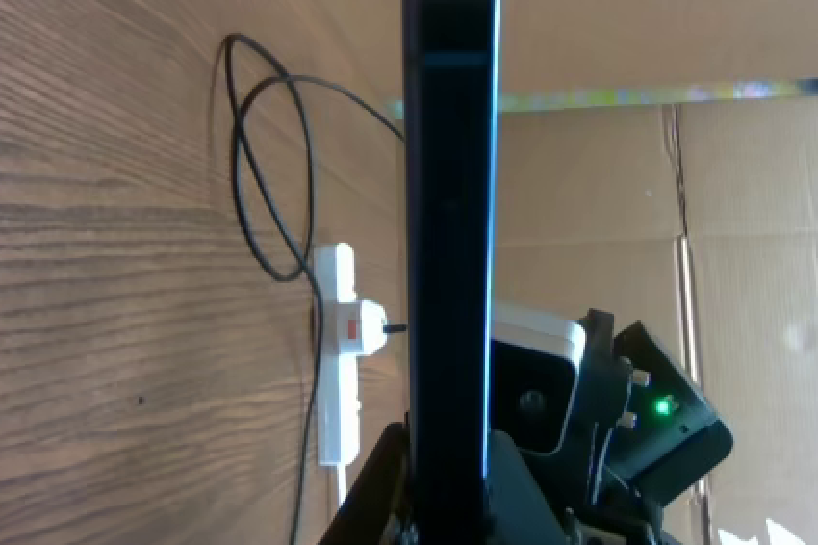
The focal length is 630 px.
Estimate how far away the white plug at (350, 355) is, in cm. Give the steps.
Real span ≈ 20.4 cm
Endpoints: (349, 245), (352, 459)
Apparent span = sqrt((352 - 349)^2 + (459 - 245)^2) = 214 px
Depth = focal length * real span / apparent span = 630 * 20.4 / 214 = 60.1 cm
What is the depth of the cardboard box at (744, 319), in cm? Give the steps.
Real span ≈ 63.7 cm
Endpoints: (731, 103), (758, 536)
Apparent span = sqrt((758 - 731)^2 + (536 - 103)^2) = 434 px
Depth = focal length * real span / apparent span = 630 * 63.7 / 434 = 92.5 cm
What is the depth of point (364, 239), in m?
0.779
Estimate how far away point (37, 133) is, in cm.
25.8
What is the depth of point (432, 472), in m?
0.076
